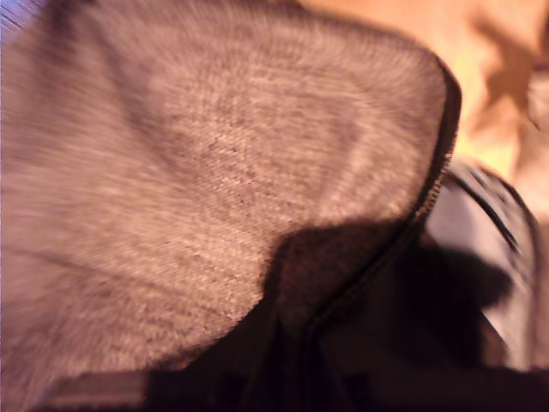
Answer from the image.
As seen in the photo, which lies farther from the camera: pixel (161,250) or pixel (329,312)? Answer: pixel (161,250)
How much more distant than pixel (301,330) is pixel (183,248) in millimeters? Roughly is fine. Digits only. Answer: 32
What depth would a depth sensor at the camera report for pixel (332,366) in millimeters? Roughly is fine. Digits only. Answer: 83
